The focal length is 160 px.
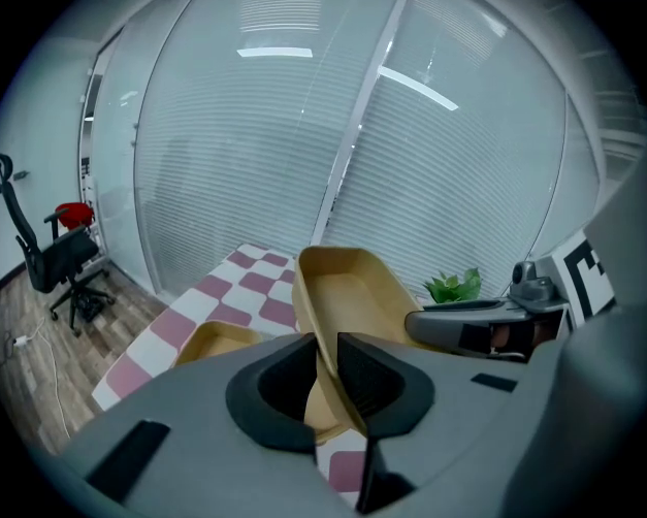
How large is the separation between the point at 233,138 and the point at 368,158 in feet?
1.52

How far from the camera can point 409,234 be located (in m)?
0.52

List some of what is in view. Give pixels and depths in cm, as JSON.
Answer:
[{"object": "tan container", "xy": [350, 302], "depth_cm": 16.1}]

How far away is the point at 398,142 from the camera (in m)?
0.39

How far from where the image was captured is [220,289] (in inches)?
12.95

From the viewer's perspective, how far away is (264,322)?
301 mm

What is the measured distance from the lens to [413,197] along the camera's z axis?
0.46 m

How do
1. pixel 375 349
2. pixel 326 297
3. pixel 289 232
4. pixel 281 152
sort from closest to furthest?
pixel 375 349
pixel 326 297
pixel 281 152
pixel 289 232

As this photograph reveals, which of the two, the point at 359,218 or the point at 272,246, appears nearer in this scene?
the point at 359,218

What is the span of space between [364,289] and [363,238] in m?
0.40

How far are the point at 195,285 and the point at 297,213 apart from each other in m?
0.38

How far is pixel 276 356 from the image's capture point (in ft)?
0.22

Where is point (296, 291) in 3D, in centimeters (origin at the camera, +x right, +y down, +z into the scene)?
(-2.3, 2.8, 13.0)

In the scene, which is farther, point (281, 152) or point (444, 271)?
point (444, 271)

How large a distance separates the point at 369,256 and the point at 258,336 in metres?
0.22

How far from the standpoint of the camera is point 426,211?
0.48m

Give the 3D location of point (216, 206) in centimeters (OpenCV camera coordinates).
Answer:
(-42.5, -20.6, 52.8)

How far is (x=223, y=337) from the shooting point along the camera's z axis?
9.08 inches
